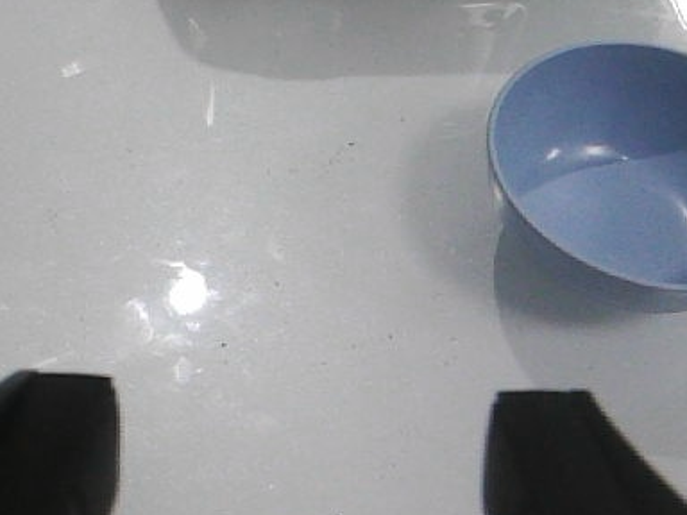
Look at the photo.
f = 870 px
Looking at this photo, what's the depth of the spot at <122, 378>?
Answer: About 0.363 metres from the camera.
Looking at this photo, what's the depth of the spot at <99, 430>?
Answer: About 0.104 metres from the camera.
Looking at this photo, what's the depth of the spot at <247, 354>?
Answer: About 0.372 metres from the camera.
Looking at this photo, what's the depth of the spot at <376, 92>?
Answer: About 0.462 metres from the camera.
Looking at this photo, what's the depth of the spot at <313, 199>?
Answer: About 0.420 metres from the camera.
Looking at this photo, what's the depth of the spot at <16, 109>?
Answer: About 0.440 metres from the camera.
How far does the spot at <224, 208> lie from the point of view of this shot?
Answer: I'd estimate 0.414 metres.
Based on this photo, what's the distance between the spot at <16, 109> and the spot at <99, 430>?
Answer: Best guess: 0.375 metres.
